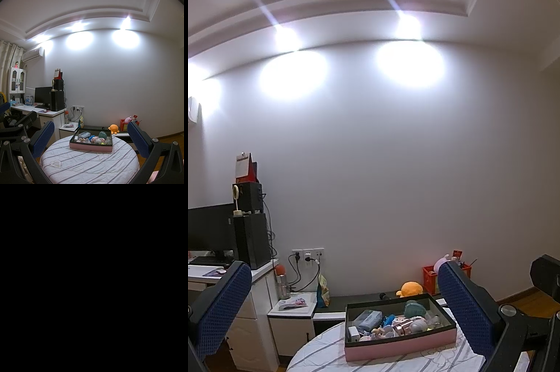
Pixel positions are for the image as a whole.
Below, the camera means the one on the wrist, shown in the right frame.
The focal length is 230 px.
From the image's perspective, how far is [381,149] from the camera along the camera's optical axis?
1.71 metres

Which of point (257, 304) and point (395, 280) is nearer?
point (257, 304)

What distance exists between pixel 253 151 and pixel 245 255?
85.8cm

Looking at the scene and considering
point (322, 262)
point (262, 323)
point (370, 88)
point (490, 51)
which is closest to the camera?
point (262, 323)

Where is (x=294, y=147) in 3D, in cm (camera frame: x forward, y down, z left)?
(165.7, -30.2, 61.2)

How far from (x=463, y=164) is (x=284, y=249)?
62.01 inches

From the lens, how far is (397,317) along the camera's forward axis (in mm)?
628

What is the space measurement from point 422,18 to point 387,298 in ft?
7.46

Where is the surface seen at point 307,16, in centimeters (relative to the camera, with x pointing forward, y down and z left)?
(137.0, -137.4, 47.0)

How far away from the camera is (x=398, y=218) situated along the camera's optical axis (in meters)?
1.66

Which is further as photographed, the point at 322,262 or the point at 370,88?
the point at 370,88

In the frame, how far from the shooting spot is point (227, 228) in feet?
4.55

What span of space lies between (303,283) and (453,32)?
2639 mm

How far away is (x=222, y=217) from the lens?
1395 millimetres

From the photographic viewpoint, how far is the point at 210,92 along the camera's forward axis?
1.67 m

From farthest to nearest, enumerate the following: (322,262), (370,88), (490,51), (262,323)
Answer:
(490,51) → (370,88) → (322,262) → (262,323)

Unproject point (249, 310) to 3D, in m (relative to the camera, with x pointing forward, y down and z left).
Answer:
(0.997, 0.719, 0.696)

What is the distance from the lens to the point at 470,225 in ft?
5.60

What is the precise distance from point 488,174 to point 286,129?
1.72 m

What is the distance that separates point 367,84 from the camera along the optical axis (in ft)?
5.79

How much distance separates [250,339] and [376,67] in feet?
7.50

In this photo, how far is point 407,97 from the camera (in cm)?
177.7
